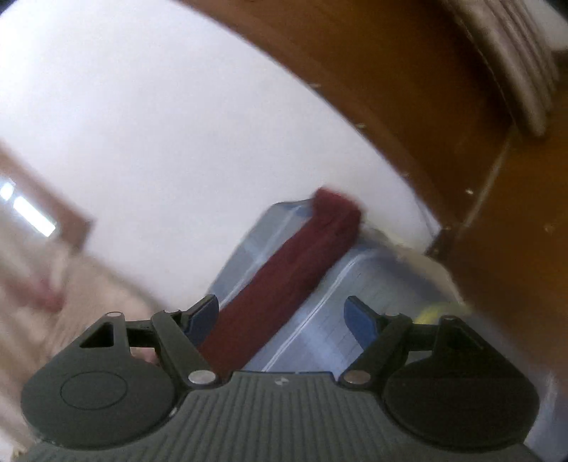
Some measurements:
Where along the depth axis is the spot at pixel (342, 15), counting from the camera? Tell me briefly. 405 millimeters from the camera.
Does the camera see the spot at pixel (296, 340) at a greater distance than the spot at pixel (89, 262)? no
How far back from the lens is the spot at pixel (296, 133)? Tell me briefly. Maybe 509 millimeters.
